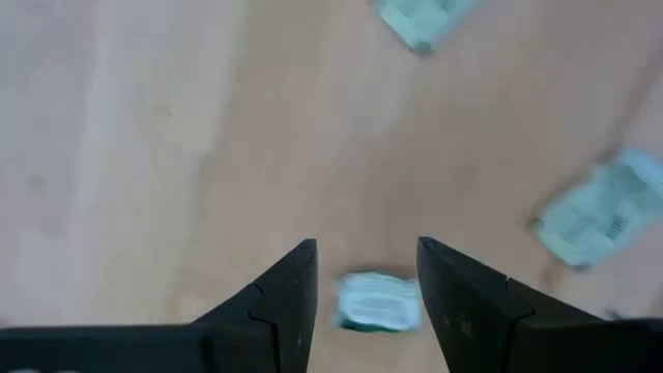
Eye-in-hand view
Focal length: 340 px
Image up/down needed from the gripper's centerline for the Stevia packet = Down
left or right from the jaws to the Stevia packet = Right
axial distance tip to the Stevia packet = 2.0 inches
